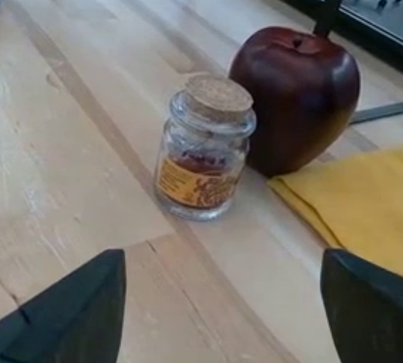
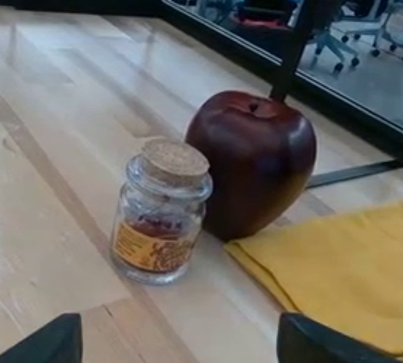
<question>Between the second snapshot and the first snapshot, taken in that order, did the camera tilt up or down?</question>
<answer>down</answer>
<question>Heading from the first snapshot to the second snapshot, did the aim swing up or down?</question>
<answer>up</answer>
